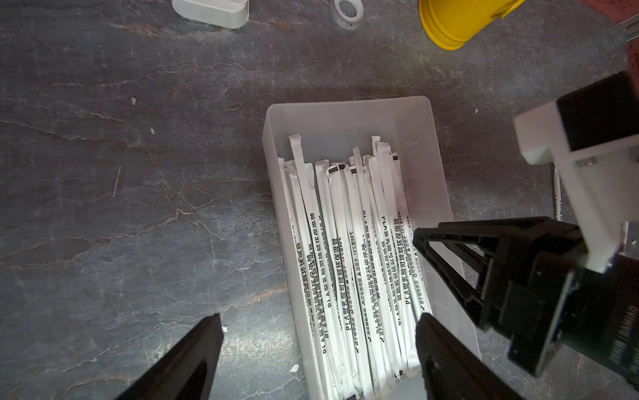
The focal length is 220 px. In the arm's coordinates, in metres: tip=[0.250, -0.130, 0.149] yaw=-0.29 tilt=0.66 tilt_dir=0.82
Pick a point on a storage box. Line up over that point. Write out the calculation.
Storage box: at (335, 127)
Spot straight below the gripper: (272, 267)
Gap right in the picture ≈ 0.067 m
Gap up in the picture ≈ 0.143 m
Picture right, in the arm's axes = (cos(yaw), sin(yaw)) = (cos(-0.29), sin(-0.29)) = (0.958, -0.286)
Picture up, in the arm's axes = (-sin(yaw), cos(yaw)) = (0.286, 0.958)
Move = gap right × picture right + gap up × picture up = 0.067 × (0.958, -0.286) + 0.143 × (0.286, 0.958) = (0.105, 0.118) m
Goal = tip + move = (0.250, -0.130) + (0.105, 0.118) = (0.355, -0.012) m
Distance to move = √(0.105² + 0.118²) = 0.158 m
Lined up to begin with (within 0.02 m)? 0.158 ≥ 0.02, so no
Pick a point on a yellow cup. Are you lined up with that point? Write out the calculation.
Yellow cup: at (453, 20)
Spot straight below the gripper: (272, 267)
Gap right in the picture ≈ 0.223 m
Gap up in the picture ≈ 0.287 m
Picture right, in the arm's axes = (cos(yaw), sin(yaw)) = (cos(-0.29), sin(-0.29)) = (0.958, -0.286)
Picture up, in the arm's axes = (-sin(yaw), cos(yaw)) = (0.286, 0.958)
Move = gap right × picture right + gap up × picture up = 0.223 × (0.958, -0.286) + 0.287 × (0.286, 0.958) = (0.296, 0.211) m
Goal = tip + move = (0.250, -0.130) + (0.296, 0.211) = (0.546, 0.081) m
Distance to move = √(0.296² + 0.211²) = 0.364 m
Lined up (within 0.02 m)? 0.364 ≥ 0.02, so no
